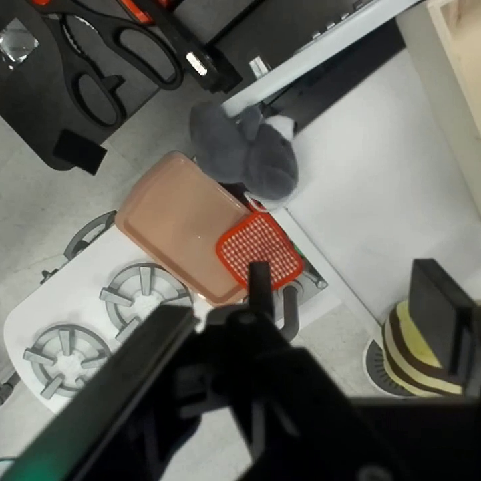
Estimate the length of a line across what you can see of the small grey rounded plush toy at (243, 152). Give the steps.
Real size: about 3.8 cm
Edge pixels: (240, 182), (248, 109)
Apparent size = sqrt((248 - 240)^2 + (182 - 109)^2) = 73 px
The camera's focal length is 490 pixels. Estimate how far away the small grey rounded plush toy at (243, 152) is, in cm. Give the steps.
Depth = focal length * real size / apparent size = 490 * 3.8 / 73 = 25.5 cm
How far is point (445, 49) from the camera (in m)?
0.21
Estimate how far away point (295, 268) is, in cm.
70.3
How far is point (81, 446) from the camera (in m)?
0.08
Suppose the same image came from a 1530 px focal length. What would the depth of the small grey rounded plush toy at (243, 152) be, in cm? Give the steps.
Depth = focal length * real size / apparent size = 1530 * 3.8 / 73 = 79.6 cm
